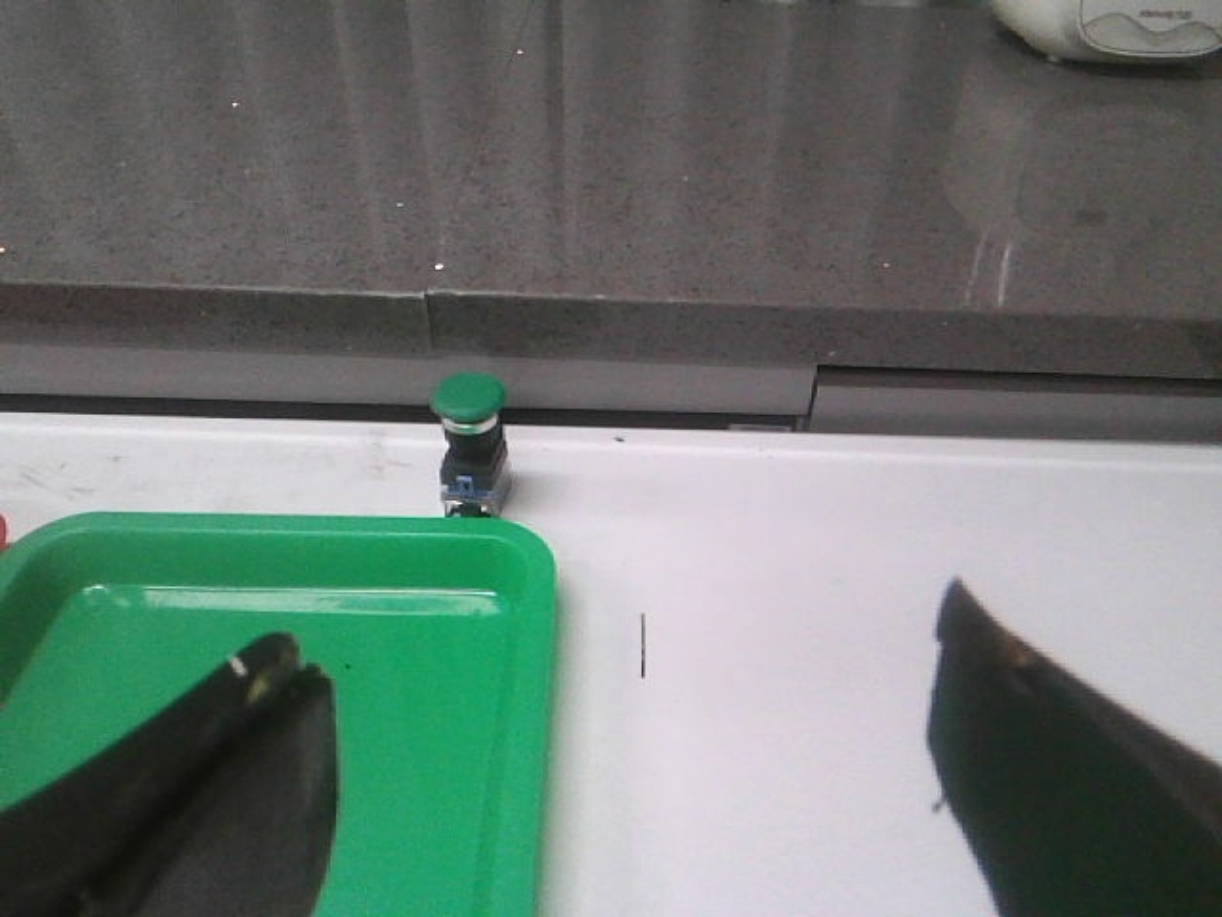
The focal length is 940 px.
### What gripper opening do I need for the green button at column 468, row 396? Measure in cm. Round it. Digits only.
4

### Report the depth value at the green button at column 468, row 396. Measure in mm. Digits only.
481

